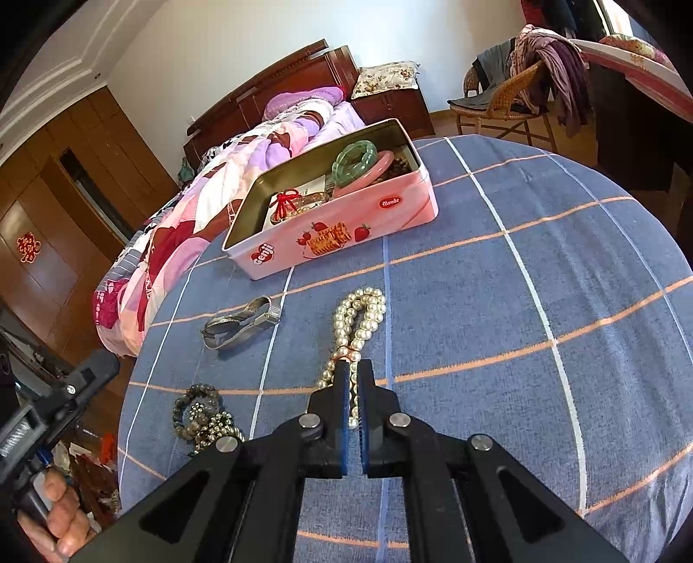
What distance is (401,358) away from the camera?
0.145m

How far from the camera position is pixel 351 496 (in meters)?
0.105

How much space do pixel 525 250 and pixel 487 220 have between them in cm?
4.2

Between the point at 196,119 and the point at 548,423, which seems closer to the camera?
the point at 548,423

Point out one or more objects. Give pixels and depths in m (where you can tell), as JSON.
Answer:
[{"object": "pink tin", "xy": [347, 233], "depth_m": 0.215}, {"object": "metal watch", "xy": [242, 325], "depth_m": 0.215}, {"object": "green bangle", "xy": [352, 157]}, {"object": "pearl necklace", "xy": [359, 316]}, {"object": "wicker chair", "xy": [506, 99], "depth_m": 0.637}, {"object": "bed", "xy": [195, 186], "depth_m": 0.984}]

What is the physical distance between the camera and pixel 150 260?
29.24 inches

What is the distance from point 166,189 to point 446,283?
380.3 cm

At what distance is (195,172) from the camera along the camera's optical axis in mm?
2379

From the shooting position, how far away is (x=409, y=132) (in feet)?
5.646

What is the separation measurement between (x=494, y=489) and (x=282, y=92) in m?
2.498

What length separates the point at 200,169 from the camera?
2.049 m

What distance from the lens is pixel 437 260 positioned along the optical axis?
0.176 meters

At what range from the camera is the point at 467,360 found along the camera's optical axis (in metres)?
0.126

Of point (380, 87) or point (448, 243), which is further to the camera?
point (380, 87)

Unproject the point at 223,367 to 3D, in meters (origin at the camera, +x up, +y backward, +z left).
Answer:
(-0.059, -0.202, 0.107)

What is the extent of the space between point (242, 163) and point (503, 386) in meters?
1.001

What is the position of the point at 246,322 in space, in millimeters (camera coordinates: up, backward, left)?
(-21, -214, 87)

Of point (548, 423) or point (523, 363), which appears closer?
point (548, 423)
